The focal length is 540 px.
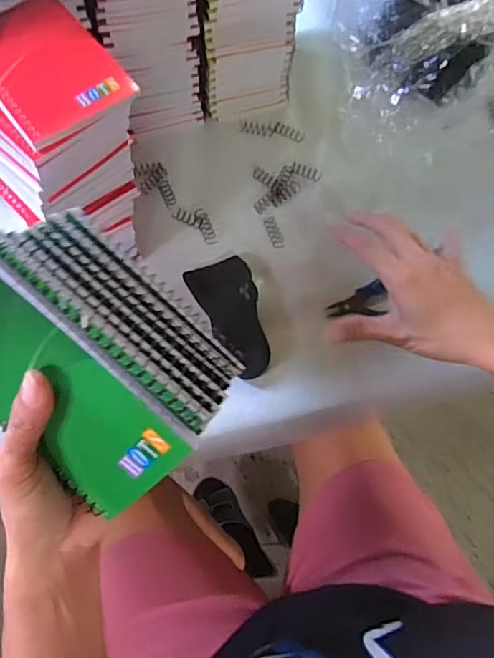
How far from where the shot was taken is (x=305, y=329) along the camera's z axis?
50.7 centimetres

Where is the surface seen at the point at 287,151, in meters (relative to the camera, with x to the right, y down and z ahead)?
(0.043, -0.196, 0.588)

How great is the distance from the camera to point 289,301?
510mm

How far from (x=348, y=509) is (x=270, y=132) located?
0.419 metres

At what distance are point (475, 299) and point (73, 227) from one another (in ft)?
0.922

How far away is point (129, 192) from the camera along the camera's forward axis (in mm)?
435

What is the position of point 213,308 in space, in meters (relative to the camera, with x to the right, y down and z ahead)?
(-0.032, -0.019, 0.493)

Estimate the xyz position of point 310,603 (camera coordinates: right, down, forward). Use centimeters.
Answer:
(5.1, 22.8, 46.9)

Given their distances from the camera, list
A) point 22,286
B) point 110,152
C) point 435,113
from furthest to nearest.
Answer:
point 435,113 → point 110,152 → point 22,286

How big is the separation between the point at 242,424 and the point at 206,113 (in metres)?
0.344

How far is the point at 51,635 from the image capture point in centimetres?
29.2

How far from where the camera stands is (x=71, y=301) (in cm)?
23.8

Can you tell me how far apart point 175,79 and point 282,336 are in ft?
0.920

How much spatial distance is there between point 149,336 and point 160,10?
349 mm

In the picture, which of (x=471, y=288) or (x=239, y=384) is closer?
(x=471, y=288)

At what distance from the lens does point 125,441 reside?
0.856ft

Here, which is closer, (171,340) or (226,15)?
(171,340)

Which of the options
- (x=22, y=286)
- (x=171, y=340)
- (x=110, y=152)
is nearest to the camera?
(x=22, y=286)

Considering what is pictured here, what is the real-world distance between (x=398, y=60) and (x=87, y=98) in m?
0.286

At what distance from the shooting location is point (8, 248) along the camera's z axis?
0.768ft

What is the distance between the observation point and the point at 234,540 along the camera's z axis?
912mm

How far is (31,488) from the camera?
0.261 meters

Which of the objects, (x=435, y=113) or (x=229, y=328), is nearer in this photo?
(x=229, y=328)
